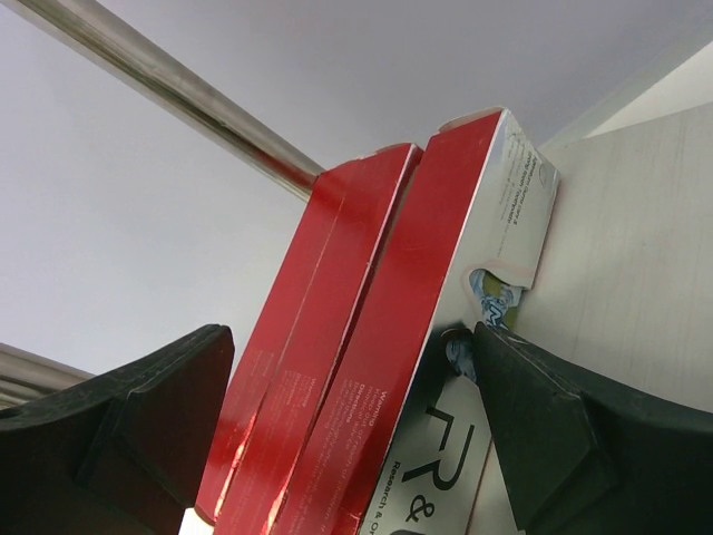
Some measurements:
distance from camera to the red toothpaste cartons at (368, 334) (mm):
161
greater camera distance (point (508, 112), point (588, 130)):
point (588, 130)
point (348, 493) distance from lens (mm):
131
camera-to-point (337, 379) distance (mm):
163
point (573, 339) camera depth (mm):
150
point (572, 281) depth estimate (mm):
161
dist point (588, 130) to the red toothpaste cartons at (368, 334) (mm):
209
